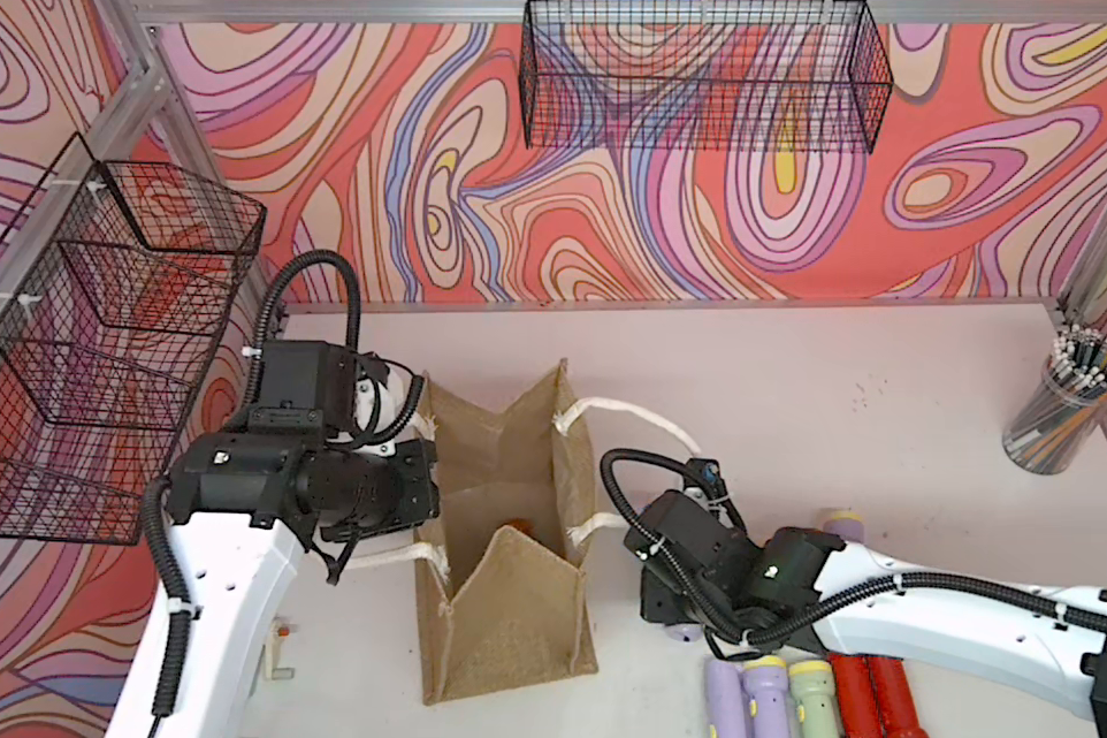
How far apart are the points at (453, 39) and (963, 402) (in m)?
0.785
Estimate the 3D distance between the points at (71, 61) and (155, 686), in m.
0.714
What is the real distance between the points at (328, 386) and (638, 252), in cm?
67.5
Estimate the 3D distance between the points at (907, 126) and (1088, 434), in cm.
42.9
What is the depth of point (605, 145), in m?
1.072
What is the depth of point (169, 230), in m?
0.997
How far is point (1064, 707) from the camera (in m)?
0.480
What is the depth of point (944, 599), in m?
0.528
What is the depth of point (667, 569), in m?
0.628
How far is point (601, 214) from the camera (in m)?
1.154
